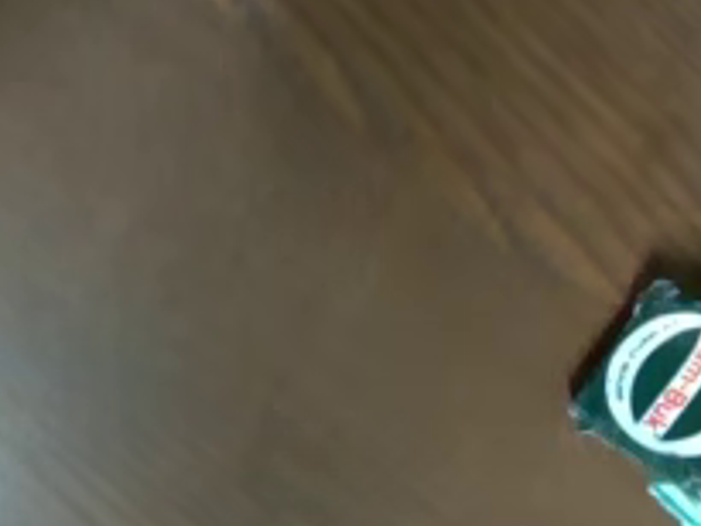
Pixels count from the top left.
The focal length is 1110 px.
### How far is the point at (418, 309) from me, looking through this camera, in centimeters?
~42.8 cm

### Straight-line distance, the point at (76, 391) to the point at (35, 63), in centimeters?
~11.8 cm

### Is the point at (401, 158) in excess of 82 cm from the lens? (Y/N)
N

